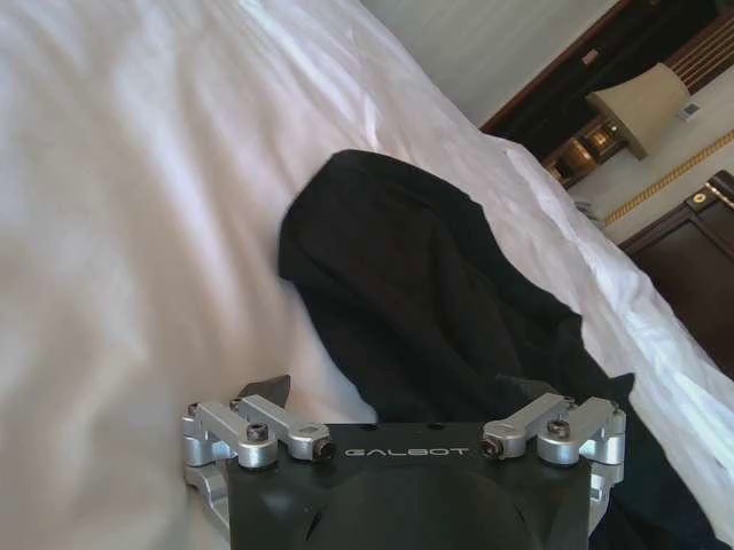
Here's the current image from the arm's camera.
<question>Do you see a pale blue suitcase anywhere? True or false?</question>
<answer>False</answer>
<question>Quick one: depth of pixel [508, 85]? No need to be exact. Tell me briefly.</question>
<answer>3411 mm from the camera.</answer>
<question>Distance from camera: which is greater, pixel [484, 31] or pixel [272, 96]? Tell me briefly.</question>
<answer>Pixel [484, 31].</answer>
<question>Any black shirt in view? True or false?</question>
<answer>True</answer>
